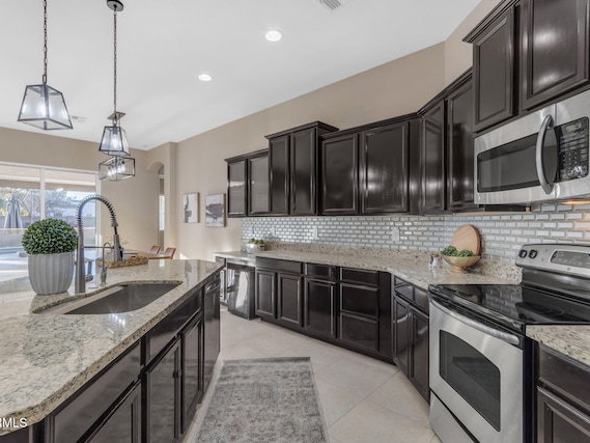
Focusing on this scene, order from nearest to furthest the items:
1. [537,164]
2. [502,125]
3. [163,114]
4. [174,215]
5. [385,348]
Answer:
[537,164] < [502,125] < [385,348] < [163,114] < [174,215]

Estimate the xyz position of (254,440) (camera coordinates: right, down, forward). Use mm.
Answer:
(-261, 1389, 1903)

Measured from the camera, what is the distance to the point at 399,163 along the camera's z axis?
3054 mm

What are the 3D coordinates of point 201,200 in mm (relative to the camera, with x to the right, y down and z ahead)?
(-1940, -428, 6148)

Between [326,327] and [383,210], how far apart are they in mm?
1415

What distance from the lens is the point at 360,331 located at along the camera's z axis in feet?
10.0

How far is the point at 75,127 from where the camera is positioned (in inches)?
220

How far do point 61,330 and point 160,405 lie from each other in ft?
1.98

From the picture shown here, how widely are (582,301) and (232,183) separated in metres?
4.34

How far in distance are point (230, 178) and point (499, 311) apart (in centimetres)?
426

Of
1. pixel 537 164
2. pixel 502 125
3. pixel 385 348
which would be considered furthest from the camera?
pixel 385 348

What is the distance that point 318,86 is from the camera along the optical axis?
411 cm

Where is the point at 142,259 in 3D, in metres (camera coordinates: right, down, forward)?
(-1.43, 0.36, 2.77)

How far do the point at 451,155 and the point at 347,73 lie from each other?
77.0 inches

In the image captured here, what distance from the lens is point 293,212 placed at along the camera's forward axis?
3.95m

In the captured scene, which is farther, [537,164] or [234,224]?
[234,224]

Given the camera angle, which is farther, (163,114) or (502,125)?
(163,114)

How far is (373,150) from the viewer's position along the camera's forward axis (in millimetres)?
3247

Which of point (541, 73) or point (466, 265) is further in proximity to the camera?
point (466, 265)

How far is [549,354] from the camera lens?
121cm

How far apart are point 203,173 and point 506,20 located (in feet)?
17.4

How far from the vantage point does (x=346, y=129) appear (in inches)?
144

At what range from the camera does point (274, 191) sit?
420 cm
